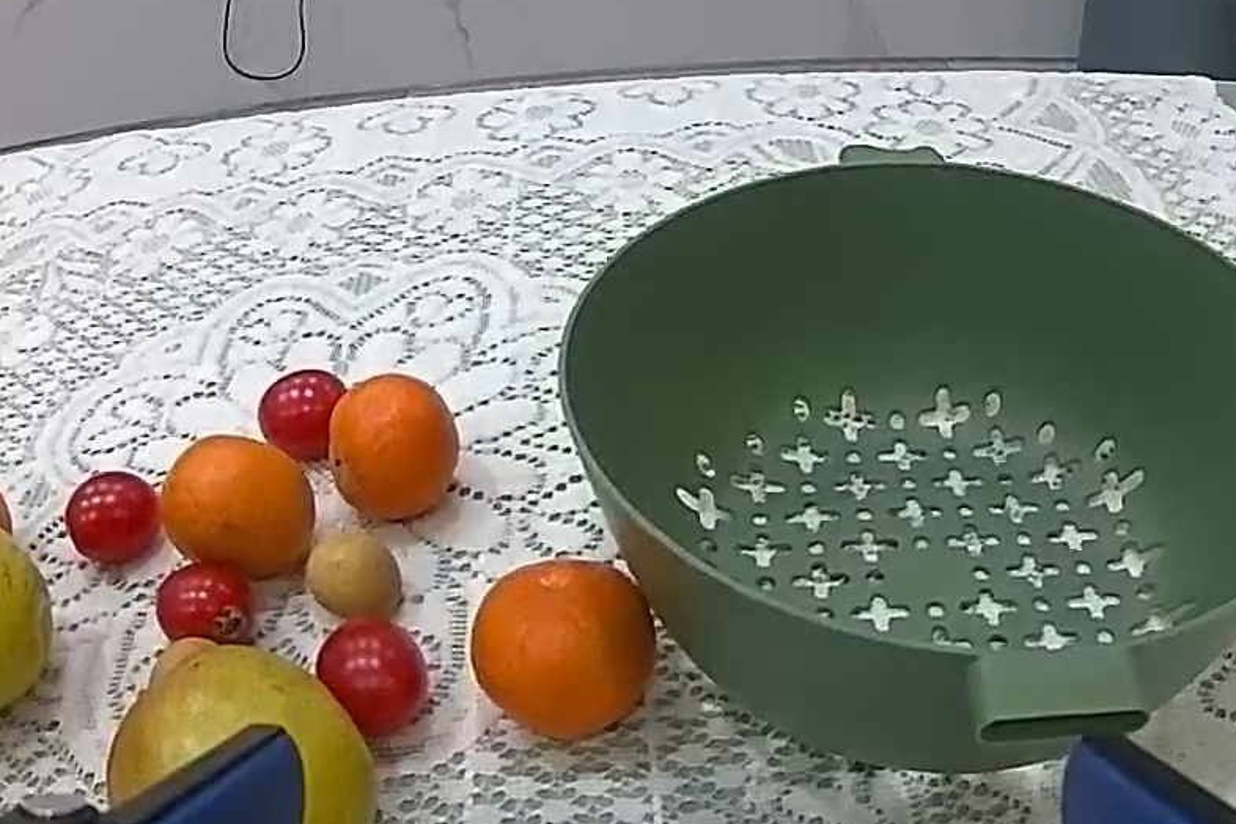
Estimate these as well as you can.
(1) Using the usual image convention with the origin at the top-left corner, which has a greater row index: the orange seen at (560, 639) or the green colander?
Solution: the orange
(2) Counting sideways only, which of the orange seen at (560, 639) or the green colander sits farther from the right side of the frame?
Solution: the orange
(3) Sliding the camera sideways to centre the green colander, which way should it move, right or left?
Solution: right
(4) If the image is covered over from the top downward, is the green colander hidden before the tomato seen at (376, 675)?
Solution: yes
